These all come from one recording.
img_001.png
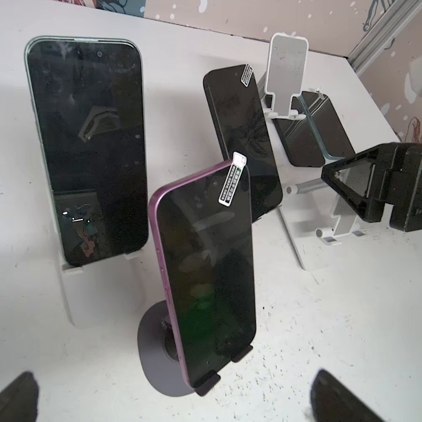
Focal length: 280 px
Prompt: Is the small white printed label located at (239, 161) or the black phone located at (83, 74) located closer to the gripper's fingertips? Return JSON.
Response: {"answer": "small white printed label"}

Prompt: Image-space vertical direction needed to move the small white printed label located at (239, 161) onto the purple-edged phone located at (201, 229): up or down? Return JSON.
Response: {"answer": "down"}

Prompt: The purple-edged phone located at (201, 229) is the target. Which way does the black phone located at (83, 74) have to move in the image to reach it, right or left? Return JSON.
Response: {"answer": "right"}

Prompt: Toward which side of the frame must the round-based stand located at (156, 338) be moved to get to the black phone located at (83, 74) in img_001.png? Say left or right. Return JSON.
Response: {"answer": "left"}

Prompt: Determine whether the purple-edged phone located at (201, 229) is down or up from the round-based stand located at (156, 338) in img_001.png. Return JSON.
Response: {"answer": "up"}

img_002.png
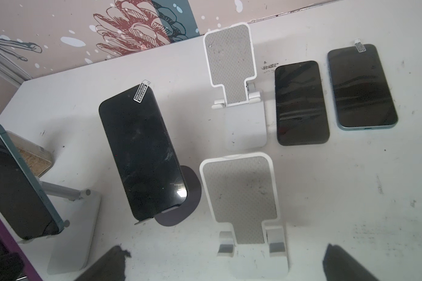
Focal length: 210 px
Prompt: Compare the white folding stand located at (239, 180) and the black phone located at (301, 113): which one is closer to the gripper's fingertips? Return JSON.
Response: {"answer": "white folding stand"}

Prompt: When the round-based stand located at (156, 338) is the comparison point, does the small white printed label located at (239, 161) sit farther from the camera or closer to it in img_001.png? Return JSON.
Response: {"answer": "closer"}

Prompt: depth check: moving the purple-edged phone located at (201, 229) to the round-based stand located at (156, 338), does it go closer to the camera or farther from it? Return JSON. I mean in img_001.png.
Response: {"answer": "farther"}

